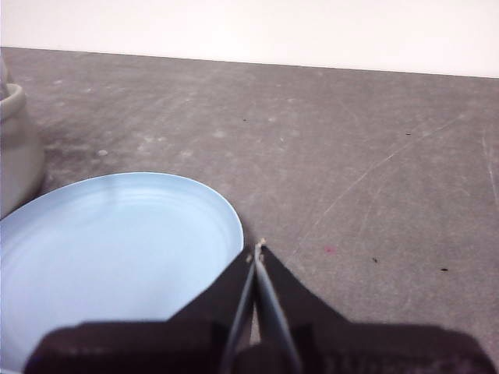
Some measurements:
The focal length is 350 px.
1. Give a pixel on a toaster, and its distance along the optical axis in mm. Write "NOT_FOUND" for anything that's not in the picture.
NOT_FOUND
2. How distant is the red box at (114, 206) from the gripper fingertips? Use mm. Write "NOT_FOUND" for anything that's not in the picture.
NOT_FOUND
3. Point to the blue plate. Write "NOT_FOUND" for anything that's not in the picture.
(108, 257)
